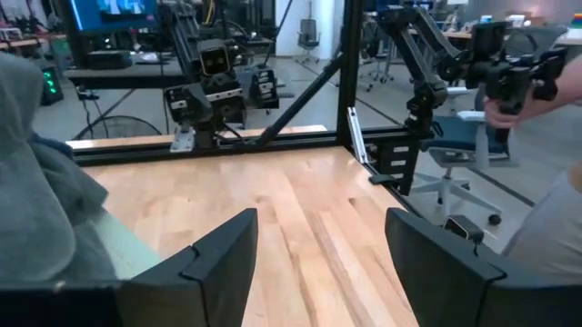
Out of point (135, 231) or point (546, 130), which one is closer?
point (135, 231)

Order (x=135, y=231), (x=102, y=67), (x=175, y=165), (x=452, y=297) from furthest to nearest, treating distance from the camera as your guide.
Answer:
(x=102, y=67) > (x=175, y=165) > (x=135, y=231) > (x=452, y=297)

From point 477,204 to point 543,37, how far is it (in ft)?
3.530

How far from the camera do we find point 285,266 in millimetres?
411

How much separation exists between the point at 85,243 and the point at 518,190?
2.944m

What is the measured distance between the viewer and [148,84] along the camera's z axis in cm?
102.8

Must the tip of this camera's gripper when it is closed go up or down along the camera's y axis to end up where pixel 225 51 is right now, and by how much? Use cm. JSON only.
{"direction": "up", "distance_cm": 20.9}

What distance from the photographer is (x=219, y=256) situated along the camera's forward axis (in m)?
0.069

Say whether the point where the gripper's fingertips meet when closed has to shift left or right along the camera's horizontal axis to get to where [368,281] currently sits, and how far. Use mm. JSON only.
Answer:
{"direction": "right", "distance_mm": 90}

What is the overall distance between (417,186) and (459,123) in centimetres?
58.0

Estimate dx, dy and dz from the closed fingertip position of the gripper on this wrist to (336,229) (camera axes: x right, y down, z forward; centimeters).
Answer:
(6.0, 8.5, 37.7)

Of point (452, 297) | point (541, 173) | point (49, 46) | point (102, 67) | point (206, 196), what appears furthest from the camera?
point (49, 46)

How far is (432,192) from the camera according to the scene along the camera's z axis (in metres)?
2.271

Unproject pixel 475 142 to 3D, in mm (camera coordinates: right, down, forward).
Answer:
(1030, -137, 1657)

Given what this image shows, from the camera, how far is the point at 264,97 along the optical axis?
0.510 metres

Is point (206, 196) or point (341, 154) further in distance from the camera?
point (341, 154)

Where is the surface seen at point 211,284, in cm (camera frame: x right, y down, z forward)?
(-1.8, 2.6, 6.3)

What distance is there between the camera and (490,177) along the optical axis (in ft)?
8.410

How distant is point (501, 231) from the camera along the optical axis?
188.7 centimetres

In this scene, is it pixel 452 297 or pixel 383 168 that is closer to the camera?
pixel 452 297

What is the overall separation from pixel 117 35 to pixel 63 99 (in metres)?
4.682

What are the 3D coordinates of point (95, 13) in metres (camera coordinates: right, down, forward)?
(-0.672, -0.519, 0.986)

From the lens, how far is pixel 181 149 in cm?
72.0

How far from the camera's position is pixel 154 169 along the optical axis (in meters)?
0.670

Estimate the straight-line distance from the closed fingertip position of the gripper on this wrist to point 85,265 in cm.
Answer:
16.2

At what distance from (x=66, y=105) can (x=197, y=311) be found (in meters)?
5.513

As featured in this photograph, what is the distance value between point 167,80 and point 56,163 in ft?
2.903
